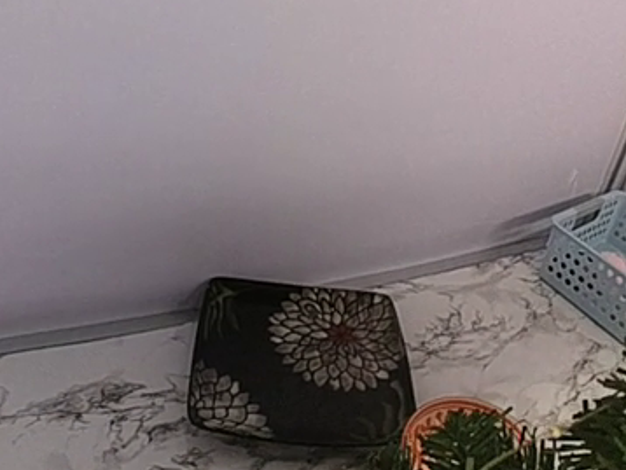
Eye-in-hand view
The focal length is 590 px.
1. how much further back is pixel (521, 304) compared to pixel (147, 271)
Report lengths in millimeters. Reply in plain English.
Looks like 122mm.
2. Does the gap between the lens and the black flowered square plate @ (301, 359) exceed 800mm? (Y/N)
N
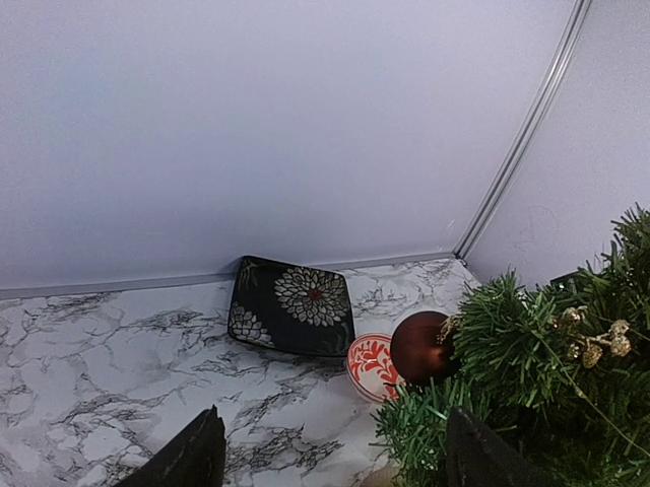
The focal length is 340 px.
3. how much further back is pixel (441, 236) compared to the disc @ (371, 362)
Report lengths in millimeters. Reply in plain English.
Looks like 375mm.
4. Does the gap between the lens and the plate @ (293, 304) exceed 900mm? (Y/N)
N
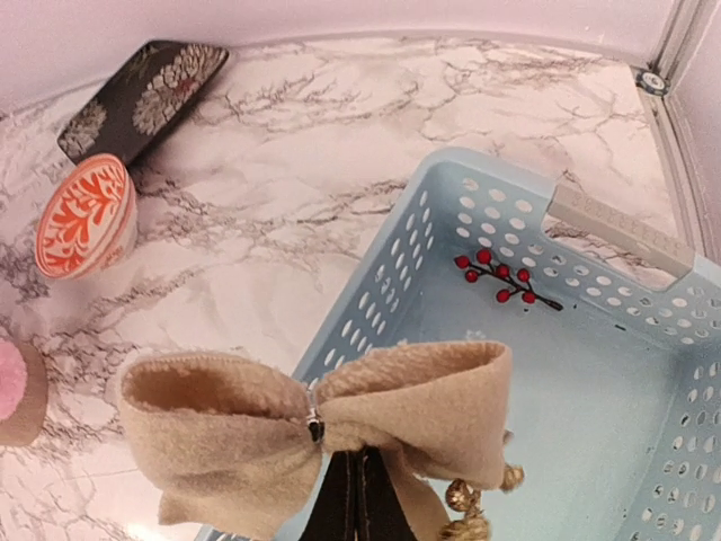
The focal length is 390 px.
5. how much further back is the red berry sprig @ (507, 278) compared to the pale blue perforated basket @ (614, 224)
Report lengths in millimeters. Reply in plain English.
Looks like 76mm.
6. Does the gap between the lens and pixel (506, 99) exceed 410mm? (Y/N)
N
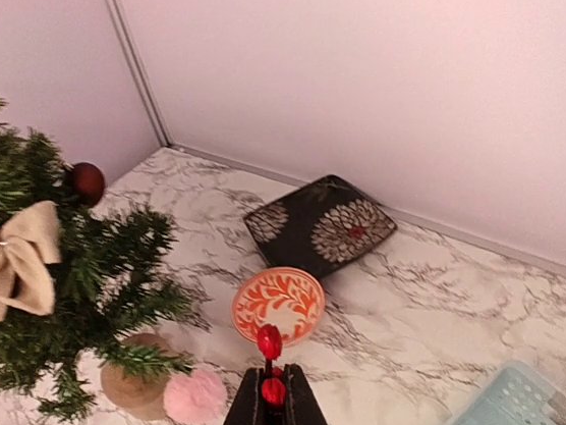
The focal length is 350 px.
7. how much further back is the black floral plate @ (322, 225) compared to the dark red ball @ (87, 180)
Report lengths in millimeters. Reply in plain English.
Looks like 273mm.
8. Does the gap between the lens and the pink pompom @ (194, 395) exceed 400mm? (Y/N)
N
